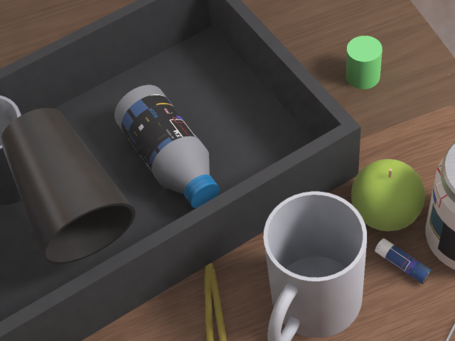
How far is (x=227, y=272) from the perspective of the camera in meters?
0.712

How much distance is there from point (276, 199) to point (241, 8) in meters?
0.206

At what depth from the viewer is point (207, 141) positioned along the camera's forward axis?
791 millimetres

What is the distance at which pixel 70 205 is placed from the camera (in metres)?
0.620

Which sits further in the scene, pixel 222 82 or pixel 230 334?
pixel 222 82

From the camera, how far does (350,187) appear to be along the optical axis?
748 millimetres

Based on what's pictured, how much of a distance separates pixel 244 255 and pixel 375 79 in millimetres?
231

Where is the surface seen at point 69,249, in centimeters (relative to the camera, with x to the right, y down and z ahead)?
(-13.4, 6.7, 68.0)

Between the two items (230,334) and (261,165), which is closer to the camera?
(230,334)

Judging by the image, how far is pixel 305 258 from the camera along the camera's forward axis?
70.7cm

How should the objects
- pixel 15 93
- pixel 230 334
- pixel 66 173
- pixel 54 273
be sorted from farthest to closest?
1. pixel 15 93
2. pixel 54 273
3. pixel 230 334
4. pixel 66 173

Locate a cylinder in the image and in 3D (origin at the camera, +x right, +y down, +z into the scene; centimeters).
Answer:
(363,62), at (13.2, -10.5, 77.9)

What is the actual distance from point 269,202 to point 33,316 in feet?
0.720

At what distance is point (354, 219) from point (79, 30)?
349 mm

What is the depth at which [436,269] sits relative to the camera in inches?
27.25

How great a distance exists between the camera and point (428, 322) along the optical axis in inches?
26.23

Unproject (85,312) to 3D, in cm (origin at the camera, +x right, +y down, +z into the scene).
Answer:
(-11.7, 11.7, 66.0)

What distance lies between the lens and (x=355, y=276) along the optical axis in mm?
604

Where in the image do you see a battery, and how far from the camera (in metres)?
[403,261], 0.685 metres
